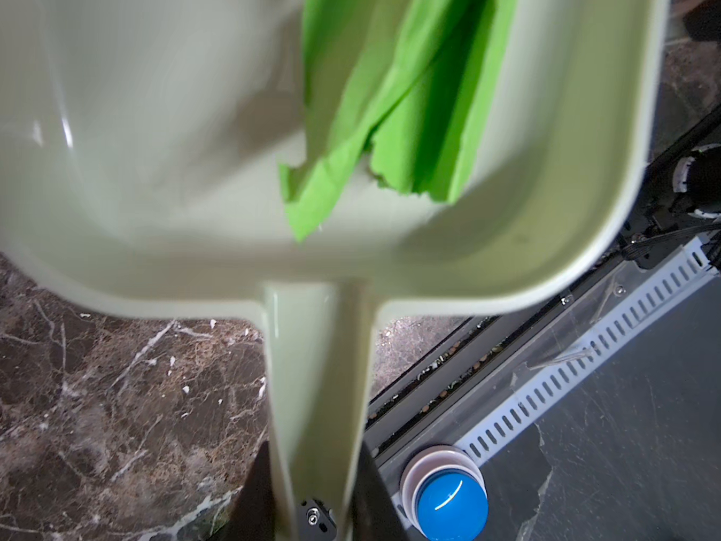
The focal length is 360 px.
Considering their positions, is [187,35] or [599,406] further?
[599,406]

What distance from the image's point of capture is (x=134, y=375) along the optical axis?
0.345 metres

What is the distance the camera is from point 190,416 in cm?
35.9

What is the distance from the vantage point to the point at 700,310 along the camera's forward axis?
0.447 m

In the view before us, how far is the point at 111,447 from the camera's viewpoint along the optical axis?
13.68 inches

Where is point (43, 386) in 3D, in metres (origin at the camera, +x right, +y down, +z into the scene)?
(-0.322, 0.110, 0.329)

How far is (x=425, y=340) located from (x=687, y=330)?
289 mm

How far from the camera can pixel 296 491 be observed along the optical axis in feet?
0.247

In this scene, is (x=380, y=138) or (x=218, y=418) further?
(x=218, y=418)

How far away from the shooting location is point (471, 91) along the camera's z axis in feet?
0.232

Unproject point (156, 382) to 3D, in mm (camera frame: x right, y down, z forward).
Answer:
(-210, 107, 350)

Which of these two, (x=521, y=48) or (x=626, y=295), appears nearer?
(x=521, y=48)

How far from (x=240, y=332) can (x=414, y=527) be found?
0.273 meters

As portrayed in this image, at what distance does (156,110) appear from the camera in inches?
2.67

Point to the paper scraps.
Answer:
(398,88)

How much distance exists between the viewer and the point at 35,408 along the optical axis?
330 millimetres

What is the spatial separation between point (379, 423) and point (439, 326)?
0.377 feet

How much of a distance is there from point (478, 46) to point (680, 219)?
46.0cm
